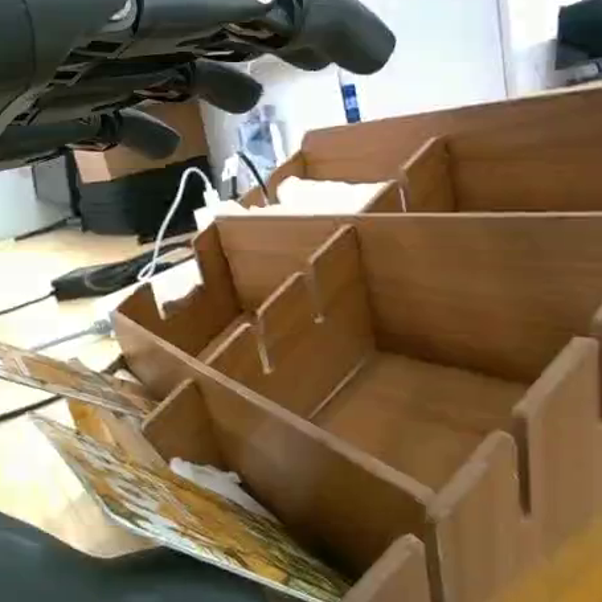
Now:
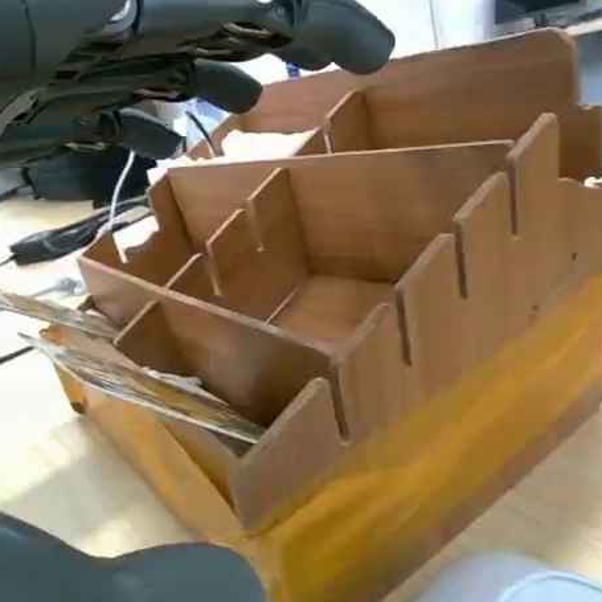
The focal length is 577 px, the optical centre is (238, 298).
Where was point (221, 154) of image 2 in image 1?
[276, 202]
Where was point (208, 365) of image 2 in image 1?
[252, 465]
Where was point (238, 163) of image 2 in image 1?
[297, 216]
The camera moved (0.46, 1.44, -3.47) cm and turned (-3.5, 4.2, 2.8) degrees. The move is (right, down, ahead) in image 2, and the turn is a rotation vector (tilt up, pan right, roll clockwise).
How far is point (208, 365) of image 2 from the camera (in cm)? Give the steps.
In image 1: (252, 465)
Lens distortion: small
Without the rotation = (252, 465) rotated by (3.5, -4.2, -2.8) degrees = (217, 428)
Shift in y = 428 - 365 = 63 px
Pixels from centre = 428 - 298 = 130 px
Depth = (focal length × move down - pixels from centre × move ahead) / shift = (577 × 1.44 - 130 × (-3.47)) / 63 = (830.88 - (-451.1)) / 63 = 1281.98 / 63 = 20.3 cm
